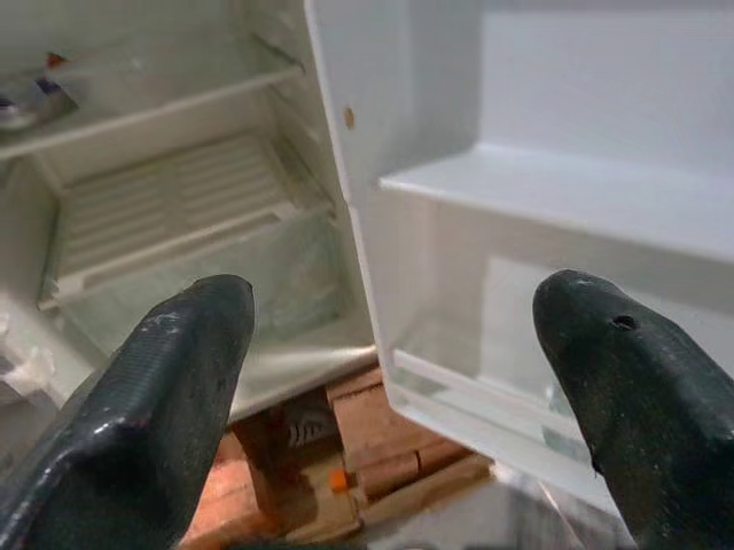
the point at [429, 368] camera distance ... 52.7 centimetres.
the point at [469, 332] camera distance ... 56.6 centimetres.
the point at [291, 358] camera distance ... 78.4 centimetres.
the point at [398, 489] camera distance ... 80.8 centimetres.
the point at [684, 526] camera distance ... 6.1 centimetres.
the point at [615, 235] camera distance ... 28.7 centimetres.
